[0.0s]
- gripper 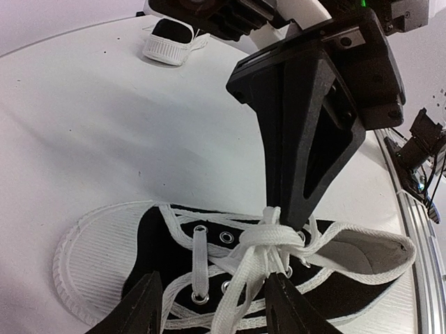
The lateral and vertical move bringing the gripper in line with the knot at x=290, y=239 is 30 millimeters right and 18 millimeters up.
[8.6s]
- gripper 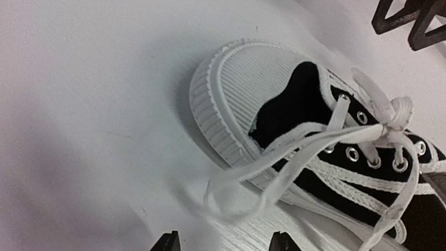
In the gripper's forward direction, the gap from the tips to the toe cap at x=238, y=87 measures 63 millimeters.
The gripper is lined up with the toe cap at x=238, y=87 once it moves 5 millimeters right and 44 millimeters up.
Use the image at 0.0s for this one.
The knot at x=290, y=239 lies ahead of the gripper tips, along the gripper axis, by 8 millimeters.
